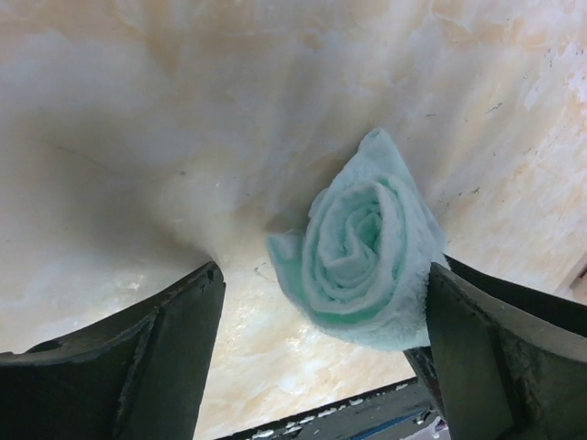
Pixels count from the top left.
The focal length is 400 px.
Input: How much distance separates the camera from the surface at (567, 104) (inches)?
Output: It's 8.8 inches away.
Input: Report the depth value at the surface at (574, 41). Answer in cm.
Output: Looks like 19.1 centimeters.
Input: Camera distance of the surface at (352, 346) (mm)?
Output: Estimated at 258 millimeters.
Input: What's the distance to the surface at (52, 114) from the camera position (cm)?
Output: Close to 9.8 centimeters.
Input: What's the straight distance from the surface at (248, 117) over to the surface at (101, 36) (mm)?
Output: I get 44 millimeters.
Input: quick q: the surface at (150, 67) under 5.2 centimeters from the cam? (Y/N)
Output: N.
